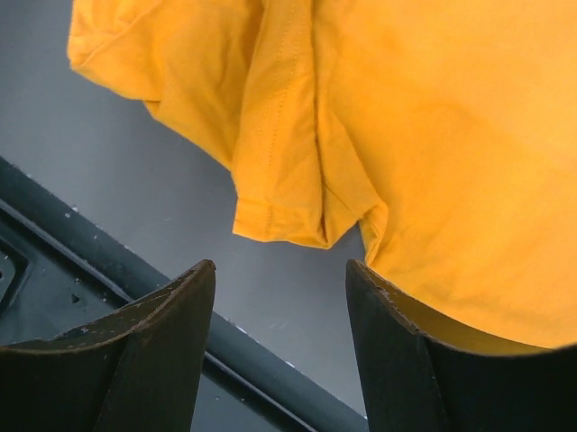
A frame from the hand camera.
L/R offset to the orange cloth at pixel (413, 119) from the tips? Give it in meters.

0.071 meters right

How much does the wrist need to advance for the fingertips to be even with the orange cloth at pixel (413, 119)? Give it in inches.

3.2 inches

